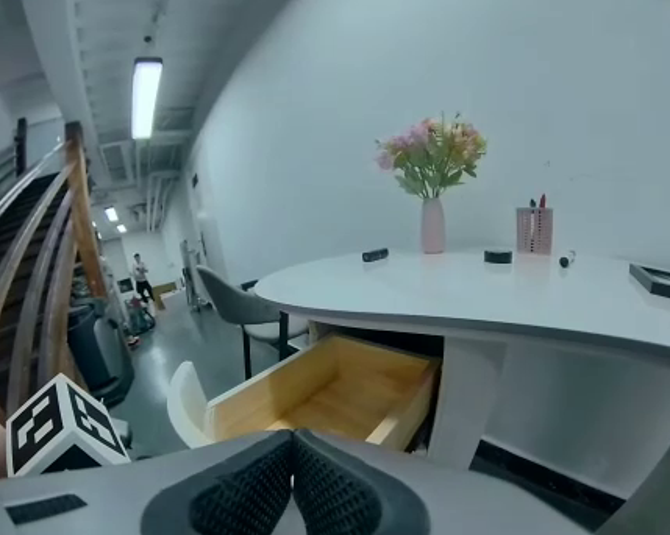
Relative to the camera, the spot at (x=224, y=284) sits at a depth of 34.4 in.
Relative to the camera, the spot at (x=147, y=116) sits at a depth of 67.9 in.
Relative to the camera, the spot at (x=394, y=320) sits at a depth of 8.5 in.
